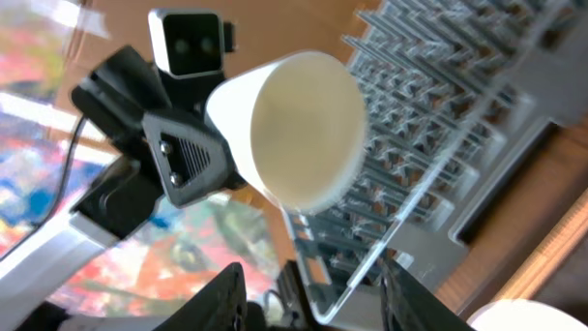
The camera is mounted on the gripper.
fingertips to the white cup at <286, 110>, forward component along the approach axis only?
approximately 7.0 cm
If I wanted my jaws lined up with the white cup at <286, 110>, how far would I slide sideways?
0.9 cm left
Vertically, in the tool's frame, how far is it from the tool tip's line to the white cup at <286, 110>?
3.7 cm up
